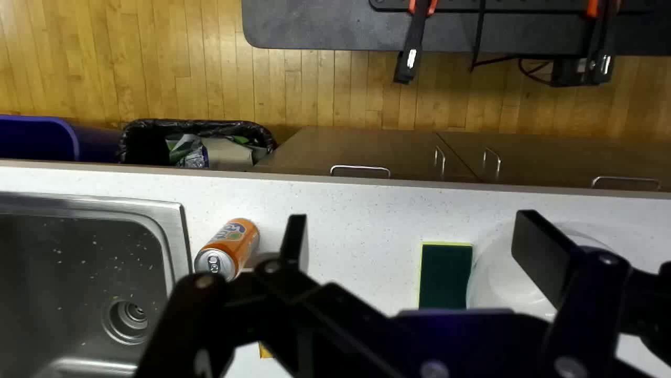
Seen from the camera, the spot at pixel (4,213) lies at a depth of 62.0 centimeters.
Seen from the camera, the spot at pixel (498,112) lies at a depth of 134.7 centimeters.
Seen from the camera, the spot at pixel (440,34) lies at a depth of 48.0 centimeters.
Seen from the camera, the spot at pixel (151,74) lies at a depth of 142.1 centimeters.
